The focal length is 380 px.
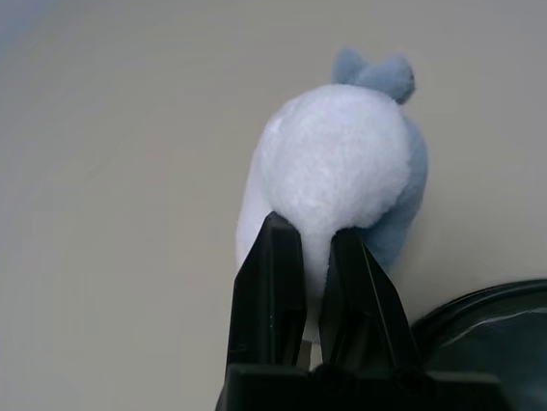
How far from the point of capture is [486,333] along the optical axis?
166 mm

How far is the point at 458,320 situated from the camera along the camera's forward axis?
0.569 feet

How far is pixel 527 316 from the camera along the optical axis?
0.164m

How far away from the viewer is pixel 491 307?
0.171 meters

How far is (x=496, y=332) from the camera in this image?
165mm

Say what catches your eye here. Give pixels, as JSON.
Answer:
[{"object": "white-and-blue plush toy", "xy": [338, 172]}]

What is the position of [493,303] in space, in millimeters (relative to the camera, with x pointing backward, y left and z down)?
(-171, -98, 44)

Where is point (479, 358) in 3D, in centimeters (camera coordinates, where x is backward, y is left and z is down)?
(-16.1, -8.6, 6.4)

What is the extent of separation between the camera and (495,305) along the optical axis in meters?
0.171

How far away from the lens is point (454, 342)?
0.553 feet

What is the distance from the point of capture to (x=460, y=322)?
0.566ft
